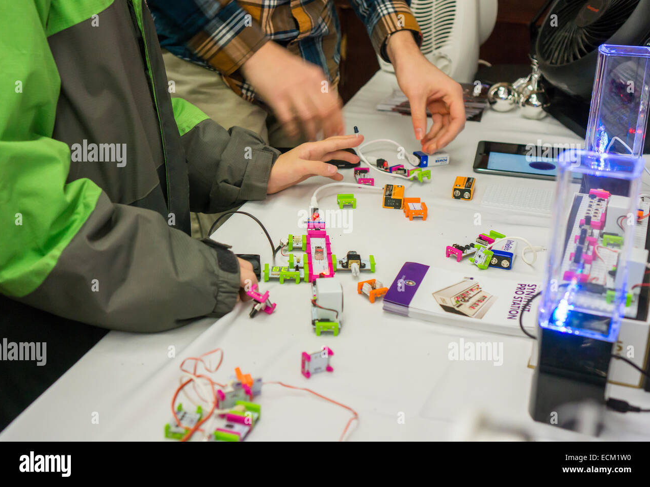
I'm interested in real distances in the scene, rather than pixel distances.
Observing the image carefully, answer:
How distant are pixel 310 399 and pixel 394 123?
893 mm

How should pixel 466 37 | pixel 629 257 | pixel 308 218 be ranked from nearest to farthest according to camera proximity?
pixel 629 257, pixel 308 218, pixel 466 37

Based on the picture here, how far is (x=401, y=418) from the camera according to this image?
1.99 feet

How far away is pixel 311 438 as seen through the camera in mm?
585

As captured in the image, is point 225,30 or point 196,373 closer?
point 196,373

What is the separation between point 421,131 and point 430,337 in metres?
0.59

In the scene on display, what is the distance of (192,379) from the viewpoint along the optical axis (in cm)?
65

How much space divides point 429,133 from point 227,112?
481 millimetres

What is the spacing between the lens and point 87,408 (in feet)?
2.03

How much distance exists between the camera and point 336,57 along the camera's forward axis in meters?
1.44

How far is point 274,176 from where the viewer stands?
1.04 m

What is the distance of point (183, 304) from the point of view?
71 centimetres

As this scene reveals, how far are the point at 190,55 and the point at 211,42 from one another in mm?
129

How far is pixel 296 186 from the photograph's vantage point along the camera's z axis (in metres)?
1.09

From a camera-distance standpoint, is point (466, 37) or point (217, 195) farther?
point (466, 37)

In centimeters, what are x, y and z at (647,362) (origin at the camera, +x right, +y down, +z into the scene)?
(35, 13, 60)

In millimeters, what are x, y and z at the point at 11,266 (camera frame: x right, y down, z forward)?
(-364, 27, 641)

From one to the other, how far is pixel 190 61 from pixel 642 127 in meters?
0.95

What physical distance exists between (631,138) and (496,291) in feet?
1.59

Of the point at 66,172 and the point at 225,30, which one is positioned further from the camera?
the point at 225,30

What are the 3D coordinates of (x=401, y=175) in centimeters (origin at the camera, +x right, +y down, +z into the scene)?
(16, -14, 112)

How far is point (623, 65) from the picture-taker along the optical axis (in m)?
1.00

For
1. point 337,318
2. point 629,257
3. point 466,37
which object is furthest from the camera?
point 466,37
